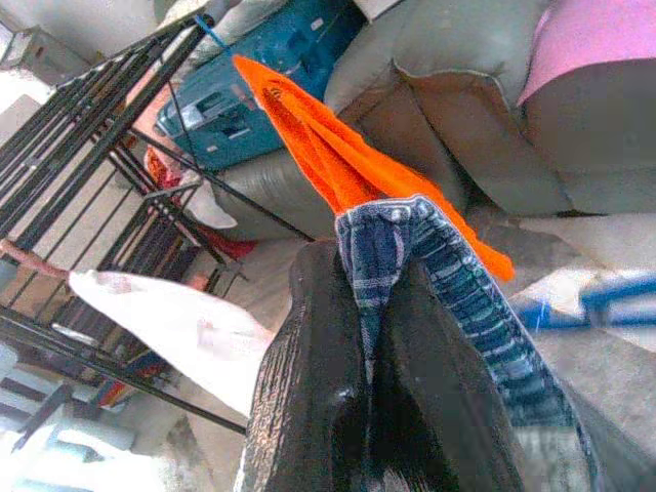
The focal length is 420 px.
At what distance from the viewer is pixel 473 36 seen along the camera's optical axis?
2.175 ft

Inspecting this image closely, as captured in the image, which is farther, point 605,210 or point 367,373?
point 605,210

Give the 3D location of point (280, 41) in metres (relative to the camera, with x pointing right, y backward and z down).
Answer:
(-0.104, -0.860, -0.421)

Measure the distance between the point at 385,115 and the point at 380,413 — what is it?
83.5 centimetres

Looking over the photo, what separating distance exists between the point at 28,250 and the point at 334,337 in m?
0.504

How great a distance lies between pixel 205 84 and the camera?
1.027 meters

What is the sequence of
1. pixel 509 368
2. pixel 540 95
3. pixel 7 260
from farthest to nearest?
pixel 540 95
pixel 7 260
pixel 509 368

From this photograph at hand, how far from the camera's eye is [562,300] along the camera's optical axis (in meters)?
0.855

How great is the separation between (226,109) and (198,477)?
104.9 centimetres

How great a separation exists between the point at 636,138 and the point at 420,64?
0.355m

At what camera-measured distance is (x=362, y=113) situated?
0.855 m

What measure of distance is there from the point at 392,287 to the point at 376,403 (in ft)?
0.063

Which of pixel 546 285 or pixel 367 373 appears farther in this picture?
pixel 546 285

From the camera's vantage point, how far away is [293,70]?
862 mm

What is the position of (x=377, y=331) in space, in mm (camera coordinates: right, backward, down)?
(8, -72, 15)

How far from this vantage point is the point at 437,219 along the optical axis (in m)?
0.083

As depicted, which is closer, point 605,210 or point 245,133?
point 605,210

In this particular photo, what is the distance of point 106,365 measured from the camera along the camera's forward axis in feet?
2.961

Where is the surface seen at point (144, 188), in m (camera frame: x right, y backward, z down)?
(-0.576, -1.280, -0.173)

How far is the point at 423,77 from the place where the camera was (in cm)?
72.4

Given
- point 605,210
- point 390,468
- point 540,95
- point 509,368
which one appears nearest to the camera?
point 390,468

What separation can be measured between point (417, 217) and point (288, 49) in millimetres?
882

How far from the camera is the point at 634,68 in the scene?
1.790 ft
